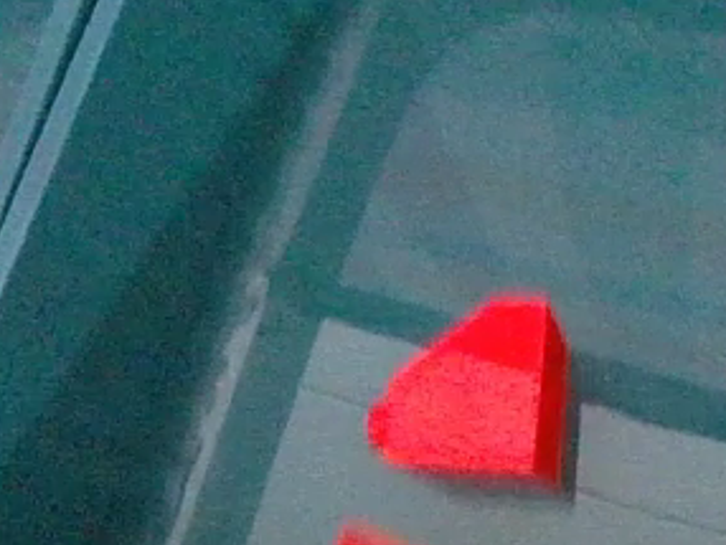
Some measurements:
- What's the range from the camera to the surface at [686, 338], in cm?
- 20cm
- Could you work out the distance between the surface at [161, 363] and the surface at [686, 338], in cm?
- 11cm
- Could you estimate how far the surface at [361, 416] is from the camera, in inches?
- 9in
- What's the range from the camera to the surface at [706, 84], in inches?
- 9in
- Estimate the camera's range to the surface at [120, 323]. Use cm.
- 20cm
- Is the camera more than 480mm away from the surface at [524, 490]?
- no
